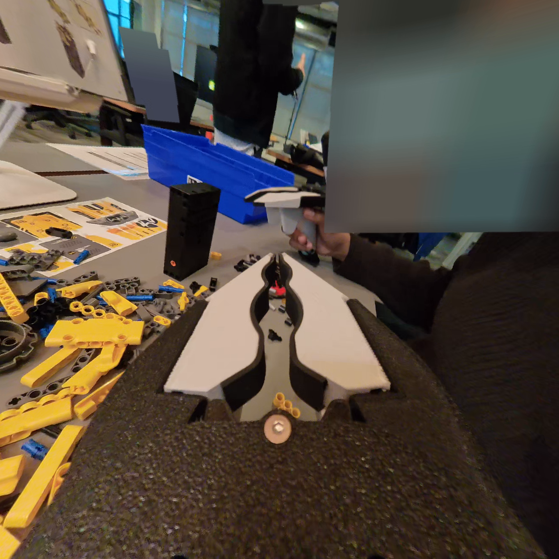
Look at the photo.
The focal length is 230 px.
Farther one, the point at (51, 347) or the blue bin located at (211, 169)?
blue bin located at (211, 169)

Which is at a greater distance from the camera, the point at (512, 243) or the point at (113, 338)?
point at (512, 243)

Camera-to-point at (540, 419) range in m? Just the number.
0.158

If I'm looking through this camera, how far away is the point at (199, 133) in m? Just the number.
2.623

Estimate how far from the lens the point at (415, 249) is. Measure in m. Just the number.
2.011

